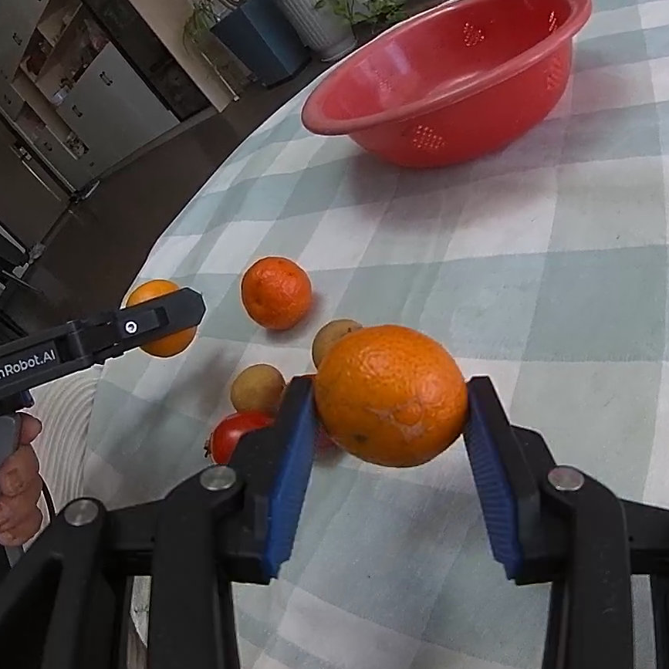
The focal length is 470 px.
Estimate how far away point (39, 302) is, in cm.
290.3
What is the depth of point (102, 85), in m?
3.262
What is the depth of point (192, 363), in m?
0.282
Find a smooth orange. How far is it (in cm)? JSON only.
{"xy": [389, 387], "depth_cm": 10.3}
